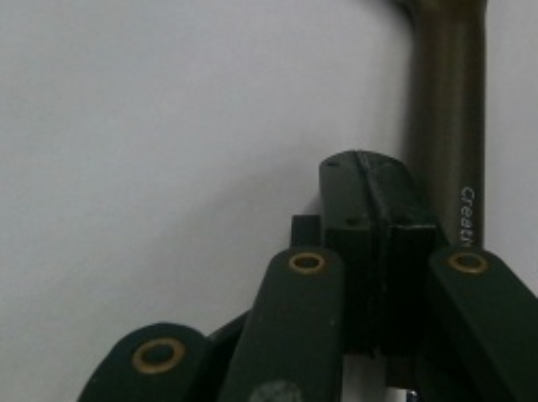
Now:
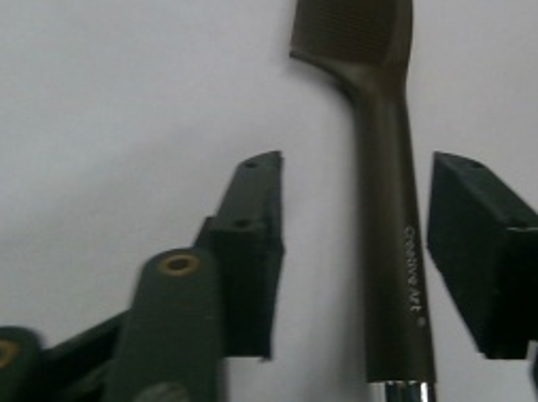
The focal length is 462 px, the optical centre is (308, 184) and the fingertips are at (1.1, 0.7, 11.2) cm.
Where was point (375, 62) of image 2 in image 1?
out of view
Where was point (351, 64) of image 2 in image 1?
out of view
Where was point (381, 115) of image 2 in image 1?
[446, 40]
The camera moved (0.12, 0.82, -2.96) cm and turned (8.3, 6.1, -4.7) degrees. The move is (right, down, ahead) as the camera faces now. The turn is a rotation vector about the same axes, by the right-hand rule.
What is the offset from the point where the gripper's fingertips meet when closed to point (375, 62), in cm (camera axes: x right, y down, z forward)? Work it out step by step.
Match in image 1: out of view, so can't triangulate
Depth ≈ 17.1 cm
Right of the camera = (x − centre x) × depth ÷ focal length = (375 − 308) × 17.1 ÷ 462 = 2.5 cm
Down from the camera = (y − centre y) × depth ÷ focal length = (62 − 184) × 17.1 ÷ 462 = -4.5 cm
Offset = (right, down, depth) − fingertips = (2.5, -4.5, 17.1) − (1.1, 0.7, 11.2) = (1.4, -5.2, 5.9) cm
Is that point where the fingertips would close? no
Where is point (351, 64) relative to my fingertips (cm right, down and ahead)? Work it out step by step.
Match in image 1: out of view, so can't triangulate
Depth ≈ 16.7 cm
Right of the camera = (x − centre x) × depth ÷ focal length = (351 − 308) × 16.7 ÷ 462 = 1.6 cm
Down from the camera = (y − centre y) × depth ÷ focal length = (64 − 184) × 16.7 ÷ 462 = -4.3 cm
Offset = (right, down, depth) − fingertips = (1.6, -4.3, 16.7) − (1.1, 0.7, 11.2) = (0.5, -5.0, 5.5) cm
Is that point where the fingertips would close? no
